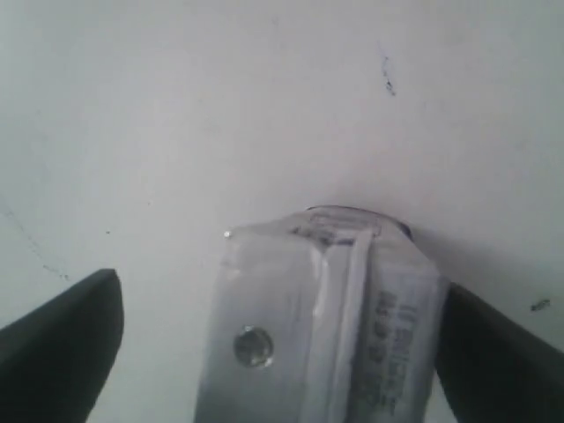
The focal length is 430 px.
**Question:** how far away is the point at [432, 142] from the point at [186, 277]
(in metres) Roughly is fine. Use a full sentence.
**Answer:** In the real scene, the point at [186, 277] and the point at [432, 142] are separated by 0.12 metres, point to point.

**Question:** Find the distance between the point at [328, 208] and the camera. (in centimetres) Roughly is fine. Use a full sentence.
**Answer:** The estimated depth of the point at [328, 208] from the camera is 18 centimetres.

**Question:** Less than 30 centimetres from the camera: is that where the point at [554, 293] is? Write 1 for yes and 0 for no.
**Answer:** 1

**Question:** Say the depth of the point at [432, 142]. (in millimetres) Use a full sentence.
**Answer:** From the lens, the point at [432, 142] is about 171 millimetres away.

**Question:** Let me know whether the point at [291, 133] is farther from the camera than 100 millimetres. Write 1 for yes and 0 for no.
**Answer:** 1

